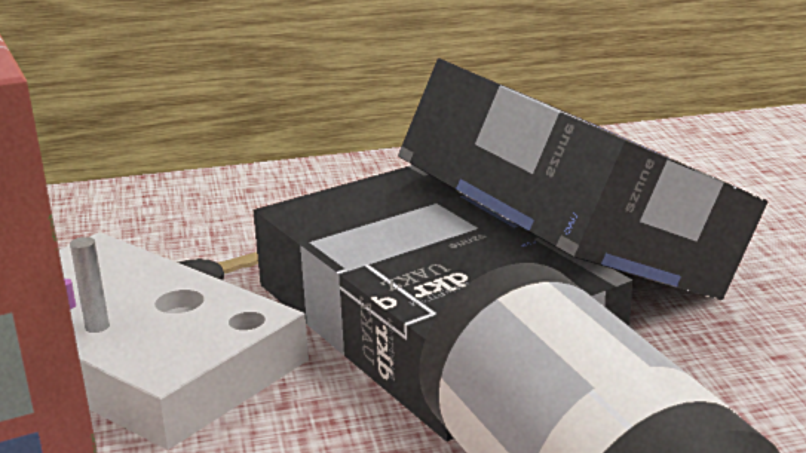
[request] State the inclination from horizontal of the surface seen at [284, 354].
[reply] 90°
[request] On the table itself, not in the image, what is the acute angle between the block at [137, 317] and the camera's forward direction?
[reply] 50°
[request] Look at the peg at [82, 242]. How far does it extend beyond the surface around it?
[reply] 35 millimetres
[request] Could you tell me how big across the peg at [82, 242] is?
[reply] 9 millimetres
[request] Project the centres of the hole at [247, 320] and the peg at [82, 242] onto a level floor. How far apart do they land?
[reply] 54 millimetres
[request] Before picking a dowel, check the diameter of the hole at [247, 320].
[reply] 14 millimetres
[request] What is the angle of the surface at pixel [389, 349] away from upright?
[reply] 0°
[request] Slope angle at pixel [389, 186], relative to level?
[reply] 0°
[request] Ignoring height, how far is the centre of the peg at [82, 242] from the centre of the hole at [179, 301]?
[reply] 32 millimetres
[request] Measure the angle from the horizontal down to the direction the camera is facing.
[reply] 26°
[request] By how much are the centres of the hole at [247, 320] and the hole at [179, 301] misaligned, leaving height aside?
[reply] 32 millimetres
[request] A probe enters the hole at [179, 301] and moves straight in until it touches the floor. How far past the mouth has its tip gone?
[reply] 8 millimetres
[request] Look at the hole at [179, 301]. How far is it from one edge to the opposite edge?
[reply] 18 millimetres
